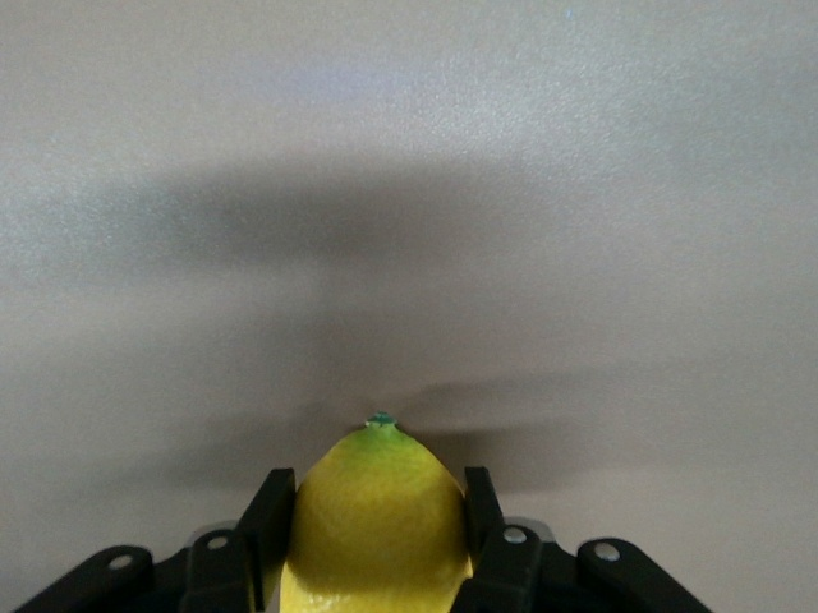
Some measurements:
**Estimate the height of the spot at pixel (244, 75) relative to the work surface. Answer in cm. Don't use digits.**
zero centimetres

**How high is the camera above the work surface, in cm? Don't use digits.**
fifteen centimetres

